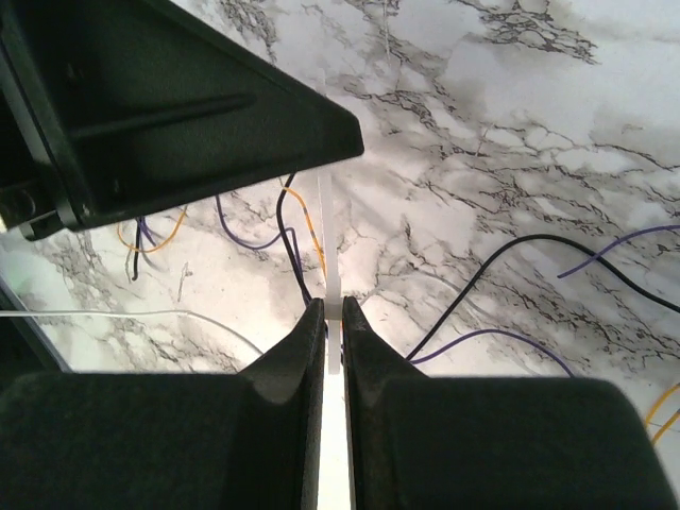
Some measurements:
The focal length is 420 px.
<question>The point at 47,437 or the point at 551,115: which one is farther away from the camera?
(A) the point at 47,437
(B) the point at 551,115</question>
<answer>(B)</answer>
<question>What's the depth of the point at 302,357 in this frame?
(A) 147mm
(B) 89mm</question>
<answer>(B)</answer>
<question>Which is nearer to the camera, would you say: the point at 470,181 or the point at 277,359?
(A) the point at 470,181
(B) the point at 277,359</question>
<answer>(B)</answer>
